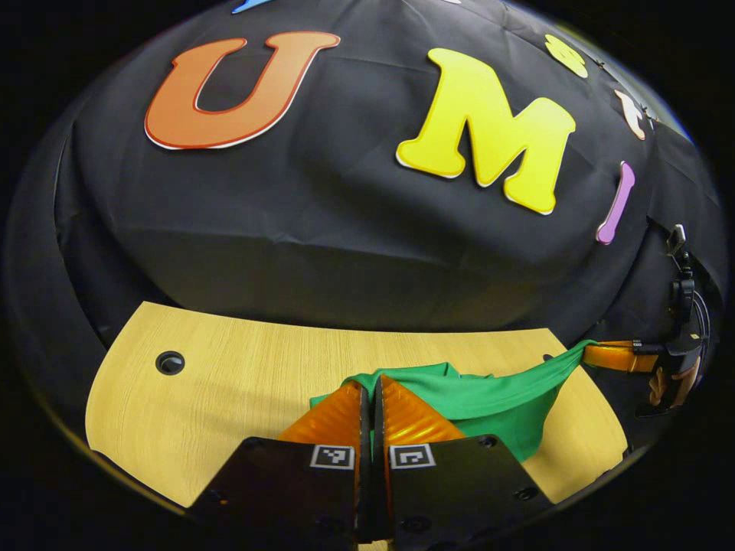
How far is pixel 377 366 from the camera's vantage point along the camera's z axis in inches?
15.51

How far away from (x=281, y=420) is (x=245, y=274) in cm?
26.3

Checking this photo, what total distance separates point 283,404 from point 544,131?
68.0cm

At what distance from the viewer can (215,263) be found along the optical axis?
0.35 meters

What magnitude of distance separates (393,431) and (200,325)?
1.416ft

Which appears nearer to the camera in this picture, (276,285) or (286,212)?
(286,212)

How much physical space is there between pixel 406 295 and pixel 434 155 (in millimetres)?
278

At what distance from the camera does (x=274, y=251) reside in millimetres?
357

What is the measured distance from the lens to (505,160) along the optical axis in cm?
32.1

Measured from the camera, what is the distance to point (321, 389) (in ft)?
1.08

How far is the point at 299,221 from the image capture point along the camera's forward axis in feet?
1.11

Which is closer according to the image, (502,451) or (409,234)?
(502,451)

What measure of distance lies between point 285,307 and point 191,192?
278mm

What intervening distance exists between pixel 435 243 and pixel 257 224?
280mm

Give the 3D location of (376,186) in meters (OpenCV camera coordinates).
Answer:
(0.012, -0.144, 0.327)

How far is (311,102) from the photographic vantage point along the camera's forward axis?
0.25 meters

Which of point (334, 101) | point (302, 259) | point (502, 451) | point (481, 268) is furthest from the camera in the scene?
point (481, 268)

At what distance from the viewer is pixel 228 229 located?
32.4 centimetres

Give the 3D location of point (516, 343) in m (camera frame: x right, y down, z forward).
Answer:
(0.372, 0.193, 0.509)

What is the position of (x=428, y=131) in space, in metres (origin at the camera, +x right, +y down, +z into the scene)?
(0.085, -0.237, 0.288)

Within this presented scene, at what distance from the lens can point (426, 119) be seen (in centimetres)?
27.7

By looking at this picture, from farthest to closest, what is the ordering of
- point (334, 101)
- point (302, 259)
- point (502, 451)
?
1. point (302, 259)
2. point (334, 101)
3. point (502, 451)

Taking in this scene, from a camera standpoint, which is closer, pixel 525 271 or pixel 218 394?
pixel 218 394
